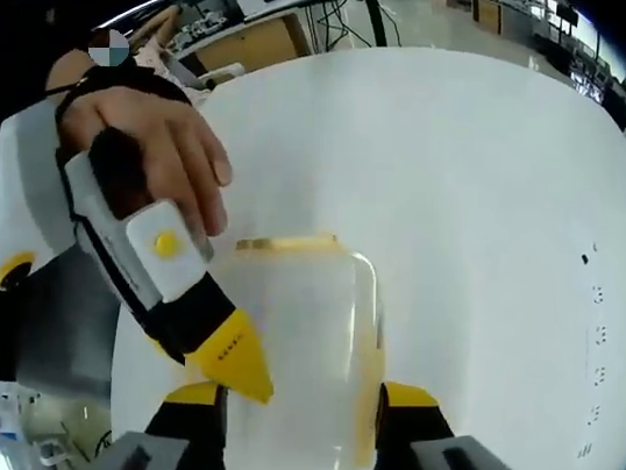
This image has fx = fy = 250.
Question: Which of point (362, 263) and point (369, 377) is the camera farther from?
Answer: Point (362, 263)

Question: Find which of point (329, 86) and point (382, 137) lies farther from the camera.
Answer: Point (329, 86)

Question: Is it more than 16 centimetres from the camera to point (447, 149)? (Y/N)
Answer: Y

